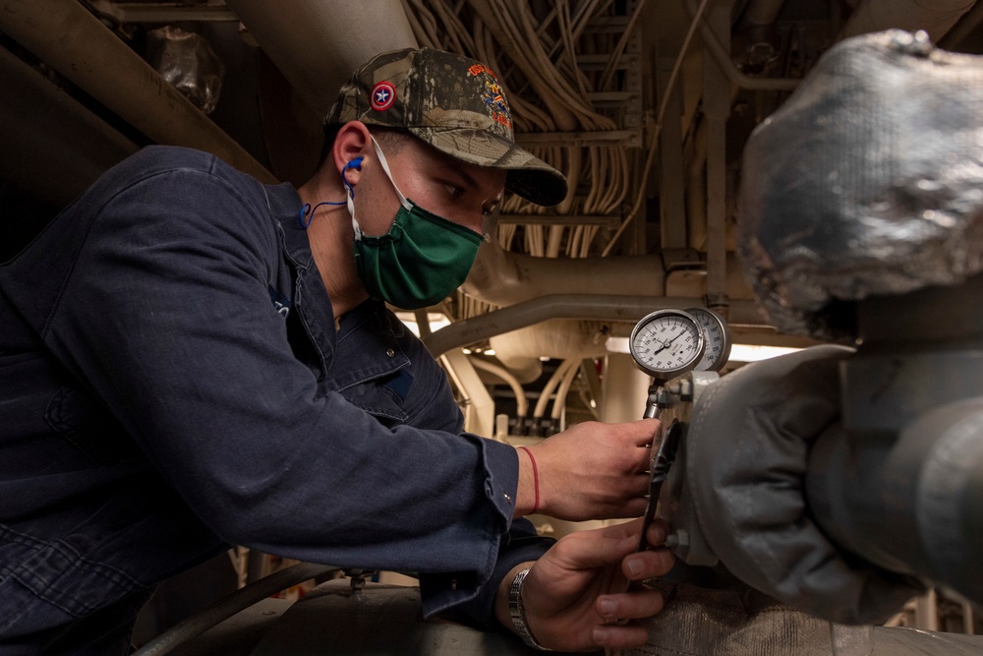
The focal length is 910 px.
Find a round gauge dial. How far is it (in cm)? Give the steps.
Pixel: (666, 342)
Opposite edges: (631, 352), (702, 332)
Apparent size = √((702 - 631)² + (352 - 332)²) = 74 px
Real size ≈ 7.9 cm
Depth = focal length · real size / apparent size = 910 · 7.9 / 74 = 97.1 cm
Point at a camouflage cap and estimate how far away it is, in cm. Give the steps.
Pixel: (446, 113)
Opposite edges: (360, 68), (564, 178)
Apparent size = √((564 - 360)² + (178 - 68)²) = 232 px
Real size ≈ 24.9 cm
Depth = focal length · real size / apparent size = 910 · 24.9 / 232 = 97.7 cm
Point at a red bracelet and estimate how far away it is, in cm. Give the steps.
Pixel: (534, 481)
Opposite edges: (530, 450), (538, 509)
Apparent size = √((538 - 530)² + (509 - 450)²) = 60 px
Real size ≈ 5.4 cm
Depth = focal length · real size / apparent size = 910 · 5.4 / 60 = 81.9 cm
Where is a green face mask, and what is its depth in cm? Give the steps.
Pixel: (413, 255)
Opposite edges: (356, 237), (468, 270)
Apparent size = √((468 - 356)² + (270 - 237)²) = 117 px
Real size ≈ 12.4 cm
Depth = focal length · real size / apparent size = 910 · 12.4 / 117 = 96.4 cm
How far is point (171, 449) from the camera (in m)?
0.683
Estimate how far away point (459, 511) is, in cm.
75.8
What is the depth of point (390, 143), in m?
0.974
